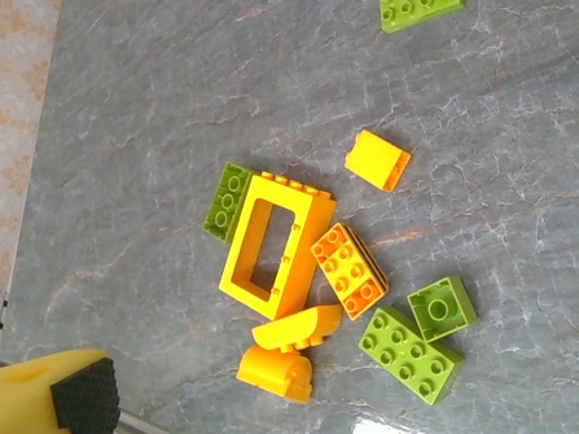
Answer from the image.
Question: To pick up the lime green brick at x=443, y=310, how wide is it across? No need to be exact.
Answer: 0.04 metres

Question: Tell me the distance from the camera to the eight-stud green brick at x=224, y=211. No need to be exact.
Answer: 0.43 metres

